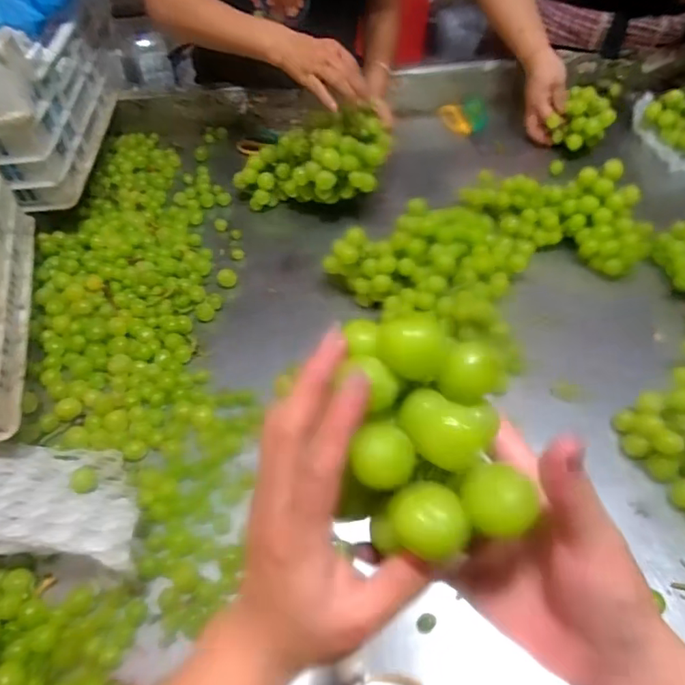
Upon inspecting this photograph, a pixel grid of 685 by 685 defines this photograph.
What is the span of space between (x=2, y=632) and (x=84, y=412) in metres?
0.240

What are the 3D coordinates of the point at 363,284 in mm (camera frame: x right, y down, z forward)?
(29, -78, 724)

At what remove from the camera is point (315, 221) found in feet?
2.875

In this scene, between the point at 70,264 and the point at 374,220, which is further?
the point at 374,220

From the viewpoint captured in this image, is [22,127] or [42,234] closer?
[22,127]

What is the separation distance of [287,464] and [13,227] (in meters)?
0.668

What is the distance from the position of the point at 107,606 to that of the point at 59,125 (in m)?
0.656

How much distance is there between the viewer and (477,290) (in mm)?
720

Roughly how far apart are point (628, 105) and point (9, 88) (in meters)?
1.066

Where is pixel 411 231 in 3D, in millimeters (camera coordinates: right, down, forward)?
(90, -145, 704)

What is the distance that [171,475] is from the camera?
60.2 cm

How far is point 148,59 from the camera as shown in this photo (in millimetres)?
2315

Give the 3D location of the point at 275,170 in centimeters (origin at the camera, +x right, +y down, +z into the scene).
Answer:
(-10.6, -27.5, 86.1)

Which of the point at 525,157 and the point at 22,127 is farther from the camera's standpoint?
the point at 525,157

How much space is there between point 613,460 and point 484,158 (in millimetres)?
713

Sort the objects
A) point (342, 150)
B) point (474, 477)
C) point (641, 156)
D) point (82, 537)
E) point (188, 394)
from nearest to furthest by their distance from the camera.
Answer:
point (474, 477) → point (82, 537) → point (188, 394) → point (342, 150) → point (641, 156)

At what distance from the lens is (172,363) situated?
0.696 meters

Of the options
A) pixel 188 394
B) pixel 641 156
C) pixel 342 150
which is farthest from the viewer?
pixel 641 156

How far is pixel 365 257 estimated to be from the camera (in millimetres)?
713

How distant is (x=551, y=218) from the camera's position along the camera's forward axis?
0.828 m

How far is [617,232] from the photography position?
0.786 meters

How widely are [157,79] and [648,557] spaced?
240.0 centimetres

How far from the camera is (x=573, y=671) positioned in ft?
0.744
